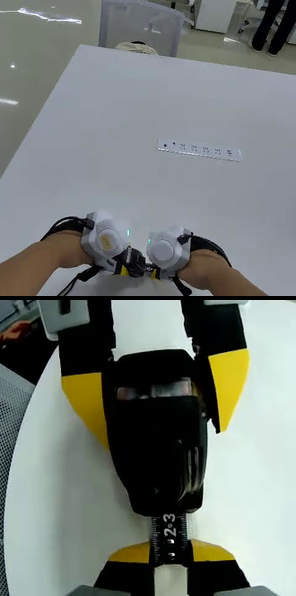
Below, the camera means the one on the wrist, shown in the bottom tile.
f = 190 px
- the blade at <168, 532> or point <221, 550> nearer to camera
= point <221, 550>
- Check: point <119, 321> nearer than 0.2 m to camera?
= No
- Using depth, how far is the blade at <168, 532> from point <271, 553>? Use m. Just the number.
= 0.08
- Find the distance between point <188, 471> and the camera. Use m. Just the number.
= 0.08
